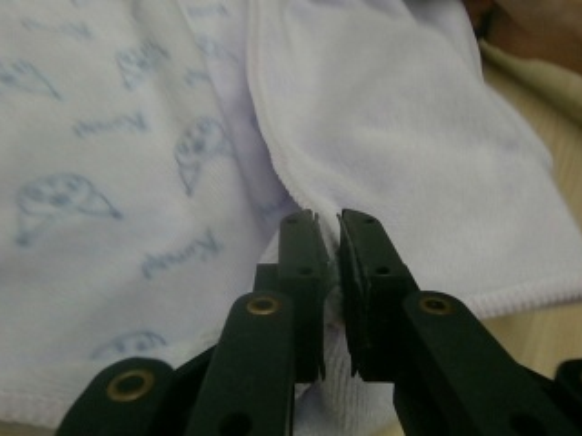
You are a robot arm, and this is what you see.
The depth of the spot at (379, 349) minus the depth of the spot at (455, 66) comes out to -14 cm.
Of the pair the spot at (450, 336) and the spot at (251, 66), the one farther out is the spot at (251, 66).
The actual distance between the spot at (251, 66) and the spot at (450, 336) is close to 16 cm.
